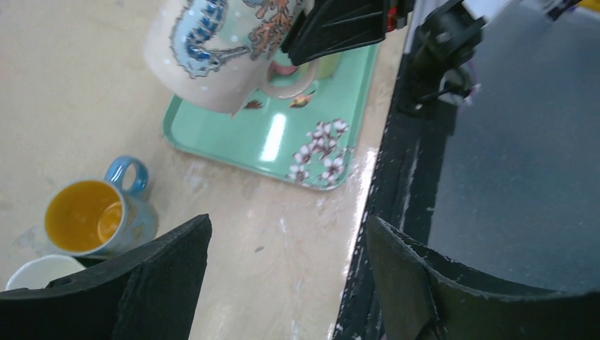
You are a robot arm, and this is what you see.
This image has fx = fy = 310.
<question>To open up the sideways distance to the mug seen at 213,49, should the arm shift left or right as seen by the wrist camera?</question>
<answer>Right</answer>
<question>With a gradient filter shading the lower part of the frame, which of the mug seen at 213,49 or the white cup seen at 39,272 receives heavier shading?</question>
<answer>The white cup</answer>
<question>Starting at the middle of the photo, does the path to the white cup seen at 39,272 head towards or away from the left border?</question>
<answer>Towards</answer>
<question>To guard the mug seen at 213,49 against a sideways collision with the white cup seen at 39,272, on which side of the mug seen at 213,49 should a bumper go, right or left?</question>
<answer>Left</answer>
